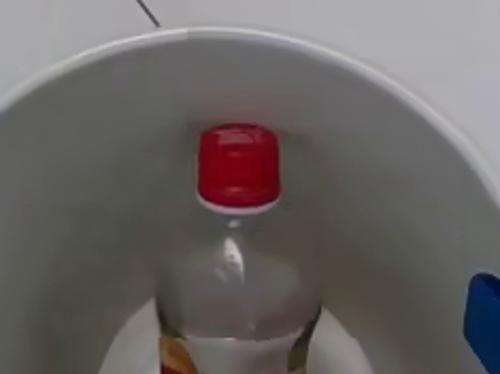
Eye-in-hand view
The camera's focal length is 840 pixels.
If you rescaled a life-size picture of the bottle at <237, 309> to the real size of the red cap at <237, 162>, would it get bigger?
no
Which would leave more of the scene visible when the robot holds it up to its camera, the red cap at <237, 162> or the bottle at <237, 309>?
the red cap
